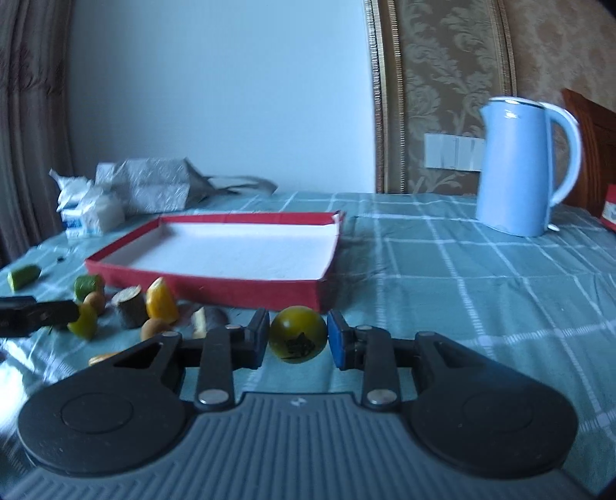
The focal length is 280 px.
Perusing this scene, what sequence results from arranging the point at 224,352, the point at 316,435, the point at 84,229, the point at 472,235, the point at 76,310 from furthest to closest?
the point at 84,229 → the point at 472,235 → the point at 76,310 → the point at 224,352 → the point at 316,435

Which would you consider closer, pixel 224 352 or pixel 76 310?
pixel 224 352

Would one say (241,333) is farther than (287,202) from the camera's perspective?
No

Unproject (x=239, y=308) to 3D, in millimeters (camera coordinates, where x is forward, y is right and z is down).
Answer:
(266, -55, 60)

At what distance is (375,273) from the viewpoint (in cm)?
31.3

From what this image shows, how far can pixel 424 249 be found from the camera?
0.361 m

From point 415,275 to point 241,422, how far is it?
0.291 m

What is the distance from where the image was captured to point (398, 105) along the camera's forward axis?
620mm

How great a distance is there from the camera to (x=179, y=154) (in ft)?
2.886

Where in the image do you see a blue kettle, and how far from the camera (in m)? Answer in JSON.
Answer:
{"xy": [528, 169], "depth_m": 0.346}

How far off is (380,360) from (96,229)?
2.046 feet

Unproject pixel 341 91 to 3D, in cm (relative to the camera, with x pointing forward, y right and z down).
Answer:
(71.3, 12.4, -42.9)

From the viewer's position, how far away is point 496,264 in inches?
12.02

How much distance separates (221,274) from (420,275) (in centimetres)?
23.0

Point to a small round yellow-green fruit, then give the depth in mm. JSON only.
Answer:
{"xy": [297, 327], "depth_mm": 126}

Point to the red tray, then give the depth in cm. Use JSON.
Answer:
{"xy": [208, 283], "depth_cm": 25.7}

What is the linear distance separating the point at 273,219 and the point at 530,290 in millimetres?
363

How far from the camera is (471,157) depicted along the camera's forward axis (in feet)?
2.052

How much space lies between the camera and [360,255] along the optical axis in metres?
0.358

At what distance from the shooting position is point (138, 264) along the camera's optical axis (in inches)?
14.52
